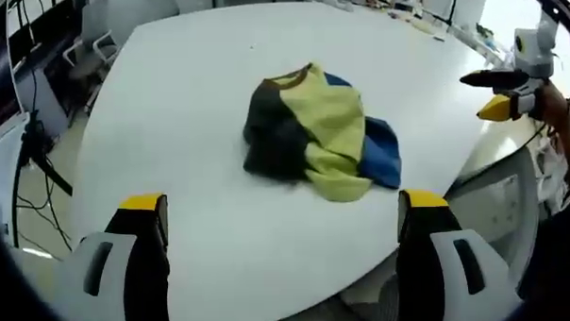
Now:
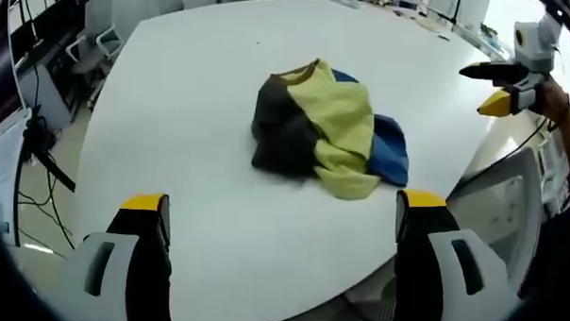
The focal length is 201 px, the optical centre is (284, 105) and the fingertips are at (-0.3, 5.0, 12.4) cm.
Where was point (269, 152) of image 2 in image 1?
[260, 156]
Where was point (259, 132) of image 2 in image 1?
[251, 136]
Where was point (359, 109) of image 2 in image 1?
[350, 112]
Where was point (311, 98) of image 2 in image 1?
[303, 102]
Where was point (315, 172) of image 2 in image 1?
[306, 175]
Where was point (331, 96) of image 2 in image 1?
[323, 100]
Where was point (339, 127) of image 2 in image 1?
[330, 131]
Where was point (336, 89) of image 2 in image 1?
[328, 92]
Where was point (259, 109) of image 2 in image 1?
[251, 113]
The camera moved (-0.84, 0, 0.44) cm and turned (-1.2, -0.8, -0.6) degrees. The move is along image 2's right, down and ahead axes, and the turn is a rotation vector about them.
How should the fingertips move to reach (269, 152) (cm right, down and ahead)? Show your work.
Same point in image 1: (260, 156)
Lens distortion: small
Without the rotation = (260, 156) rotated by (1.2, 0.8, 0.6) degrees = (262, 151)
Parallax in x = 262 - 269 = -7 px, too small to triangulate
Estimated depth ~ 25.8 cm
Right of the camera = (x - centre x) * depth / focal length = (269 - 284) * 25.8 / 201 = -1.9 cm
Down from the camera = (y - centre y) * depth / focal length = (152 - 105) * 25.8 / 201 = 6.0 cm
Offset = (right, down, depth) - fingertips = (-1.9, 6.0, 25.8) - (-0.3, 5.0, 12.4) = (-1.6, 1.0, 13.4) cm
Between the fingers? no
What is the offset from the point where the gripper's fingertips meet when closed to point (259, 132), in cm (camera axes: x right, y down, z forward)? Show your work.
Same point in image 1: (251, 136)
Lens distortion: small
Without the rotation = (251, 136) rotated by (1.2, 0.8, 0.6) degrees = (254, 131)
Parallax in x = 254 - 259 = -5 px, too small to triangulate
Estimated depth ~ 29.0 cm
Right of the camera = (x - centre x) * depth / focal length = (259 - 284) * 29.0 / 201 = -3.6 cm
Down from the camera = (y - centre y) * depth / focal length = (132 - 105) * 29.0 / 201 = 3.9 cm
Offset = (right, down, depth) - fingertips = (-3.6, 3.9, 29.0) - (-0.3, 5.0, 12.4) = (-3.3, -1.1, 16.6) cm
Between the fingers? no
